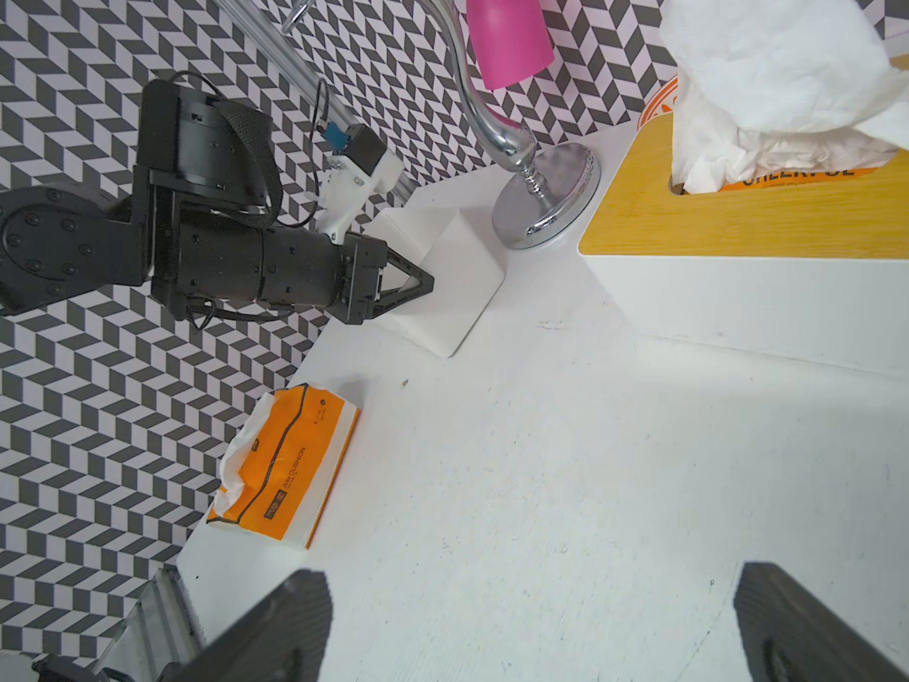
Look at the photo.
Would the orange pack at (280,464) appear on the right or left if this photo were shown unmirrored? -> left
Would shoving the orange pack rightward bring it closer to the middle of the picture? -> yes
